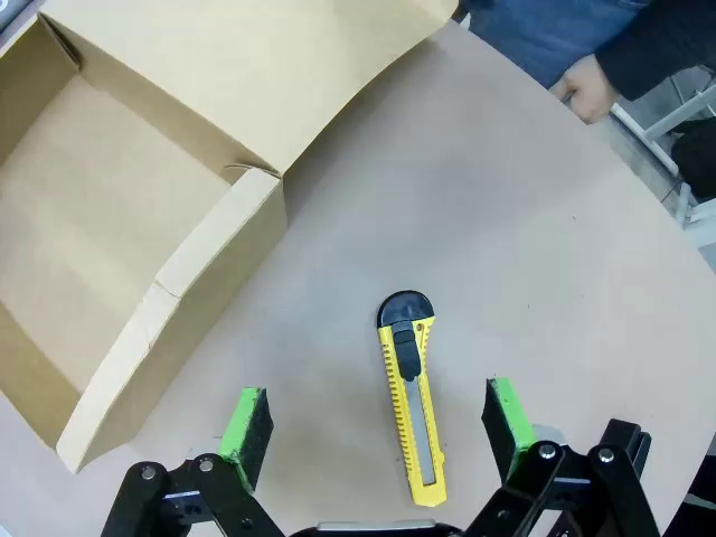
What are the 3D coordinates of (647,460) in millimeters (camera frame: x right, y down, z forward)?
(260, 165, 270)

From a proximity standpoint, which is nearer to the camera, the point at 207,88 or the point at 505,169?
the point at 207,88

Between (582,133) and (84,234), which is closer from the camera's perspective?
(84,234)

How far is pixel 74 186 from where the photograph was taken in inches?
9.73

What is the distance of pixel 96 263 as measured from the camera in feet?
0.794

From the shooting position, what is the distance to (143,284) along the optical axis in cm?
24.4

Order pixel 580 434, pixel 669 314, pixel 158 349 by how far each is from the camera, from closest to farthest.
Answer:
pixel 158 349
pixel 580 434
pixel 669 314

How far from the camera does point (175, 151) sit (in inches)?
10.26

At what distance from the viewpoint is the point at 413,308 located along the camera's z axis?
0.253 meters

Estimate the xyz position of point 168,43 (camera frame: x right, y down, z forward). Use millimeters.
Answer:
(-106, -131, 183)

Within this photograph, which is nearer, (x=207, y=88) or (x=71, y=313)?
(x=207, y=88)

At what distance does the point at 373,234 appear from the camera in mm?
268

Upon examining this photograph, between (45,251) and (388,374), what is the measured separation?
0.869 ft

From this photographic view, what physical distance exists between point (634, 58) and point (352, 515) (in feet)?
1.715

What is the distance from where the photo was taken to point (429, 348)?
0.261m

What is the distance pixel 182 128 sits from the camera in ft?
0.711

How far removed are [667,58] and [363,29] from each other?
367 mm

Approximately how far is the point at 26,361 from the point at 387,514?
261 millimetres

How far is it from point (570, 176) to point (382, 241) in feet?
0.569

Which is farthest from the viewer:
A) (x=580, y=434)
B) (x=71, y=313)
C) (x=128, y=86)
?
(x=580, y=434)

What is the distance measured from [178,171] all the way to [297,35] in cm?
12.7

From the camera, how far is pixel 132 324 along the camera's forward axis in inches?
6.31

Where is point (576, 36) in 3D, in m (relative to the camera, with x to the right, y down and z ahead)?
(0.259, -0.285, 0.369)
